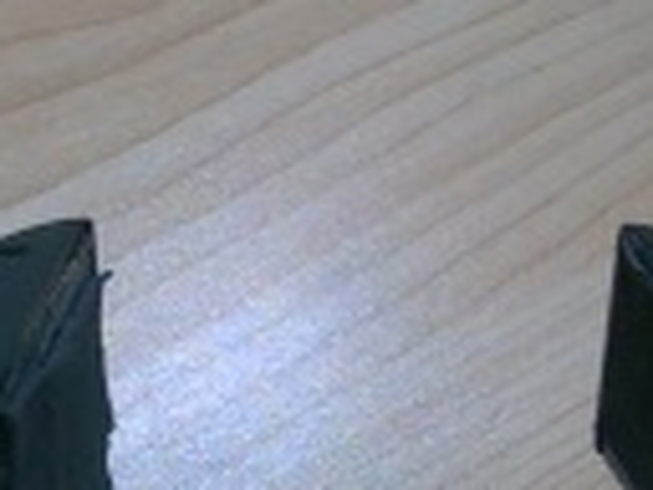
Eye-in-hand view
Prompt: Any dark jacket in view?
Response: no

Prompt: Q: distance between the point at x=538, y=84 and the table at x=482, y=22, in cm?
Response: 1.5

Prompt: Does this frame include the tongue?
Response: no

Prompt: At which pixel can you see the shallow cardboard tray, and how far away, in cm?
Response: no shallow cardboard tray visible

